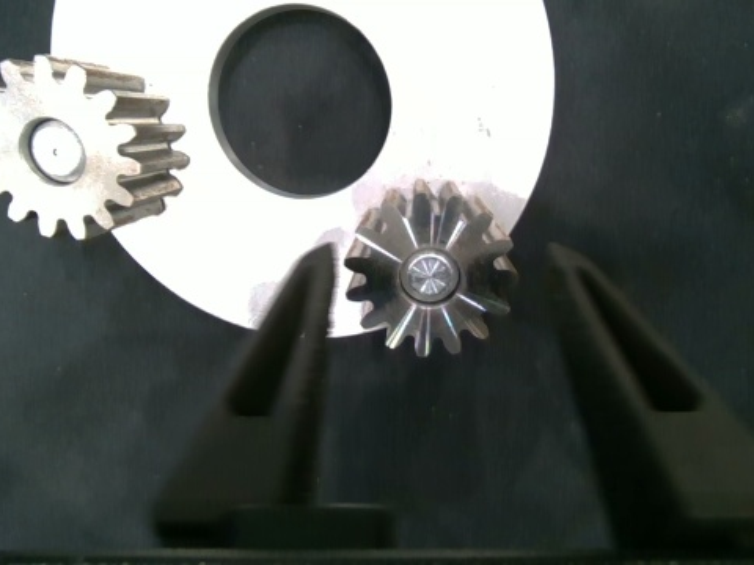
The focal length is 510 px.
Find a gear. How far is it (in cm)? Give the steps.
Pixel: (77, 151)
Endpoints: (62, 219), (88, 65)
Span in the image = sqrt((88 - 62)^2 + (219 - 65)^2) = 156 px
Real span ≈ 3.7 cm
Depth = focal length * real span / span in the image = 510 * 3.7 / 156 = 12.1 cm
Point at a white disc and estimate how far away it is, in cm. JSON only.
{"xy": [465, 54], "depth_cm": 13.6}
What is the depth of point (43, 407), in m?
0.184
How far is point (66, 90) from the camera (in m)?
0.115
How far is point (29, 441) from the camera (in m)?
0.188
